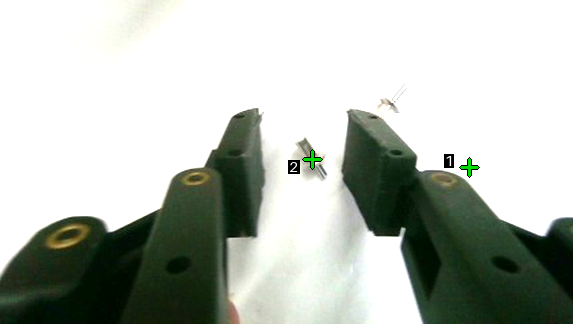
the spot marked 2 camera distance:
10.8 cm.
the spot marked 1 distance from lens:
11.2 cm.
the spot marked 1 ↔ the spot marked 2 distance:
6.1 cm.
